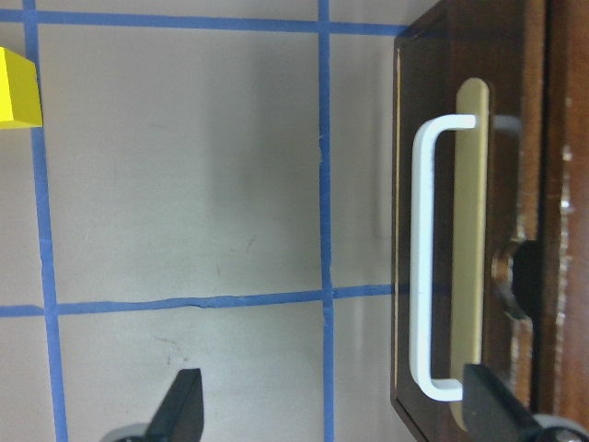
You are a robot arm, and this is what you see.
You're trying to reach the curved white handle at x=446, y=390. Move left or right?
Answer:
right
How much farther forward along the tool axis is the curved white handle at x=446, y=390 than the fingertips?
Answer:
about 8.7 centimetres
